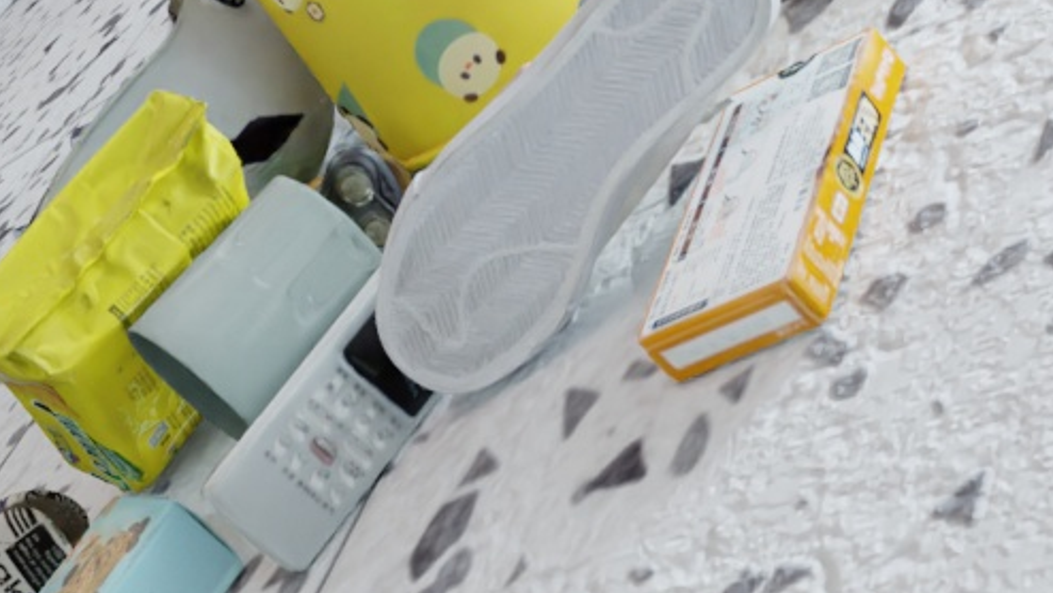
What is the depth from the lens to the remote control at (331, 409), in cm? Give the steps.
Opposite edges: (375, 285), (204, 497)
True size parallel to the image plane ≈ 12.1 cm
Size in pixels = √((375 - 204)² + (497 - 285)²) = 272 px
Focal length ≈ 1960 px
Distance = focal length × true size / size in pixels = 1960 × 12.1 / 272 = 87.2 cm
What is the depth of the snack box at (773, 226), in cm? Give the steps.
Opposite edges: (878, 32), (671, 377)
True size parallel to the image plane ≈ 15.6 cm
Size in pixels = √((878 - 671)² + (377 - 32)²) = 402 px
Distance = focal length × true size / size in pixels = 1960 × 15.6 / 402 = 76.1 cm
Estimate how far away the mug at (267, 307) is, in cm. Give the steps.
Opposite edges: (344, 211), (175, 389)
True size parallel to the image plane ≈ 11.5 cm
Size in pixels = √((344 - 175)² + (389 - 211)²) = 245 px
Distance = focal length × true size / size in pixels = 1960 × 11.5 / 245 = 92.0 cm
